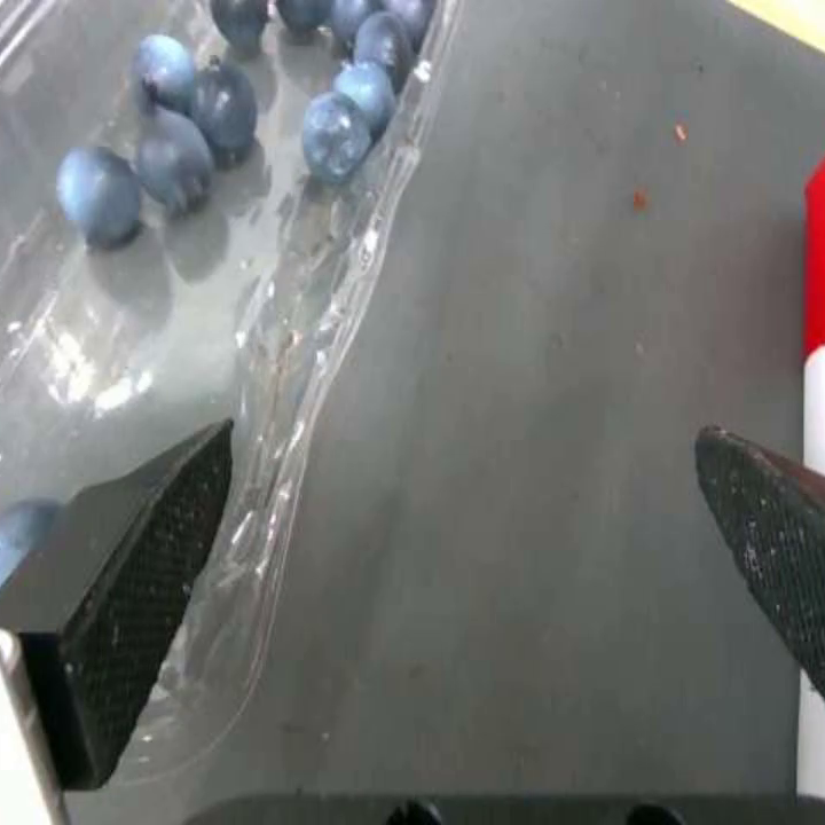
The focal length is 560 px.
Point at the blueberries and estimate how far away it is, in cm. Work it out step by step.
Position in the image: (207, 108)
Edges: (198, 127), (253, 94)
Size in the image = √((253 - 198)² + (127 - 94)²) = 64 px
Actual size ≈ 1.8 cm
Distance = focal length × actual size / size in the image = 560 × 1.8 / 64 = 15.8 cm
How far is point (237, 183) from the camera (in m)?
0.170
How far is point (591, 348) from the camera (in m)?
0.165
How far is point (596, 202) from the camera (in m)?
0.191
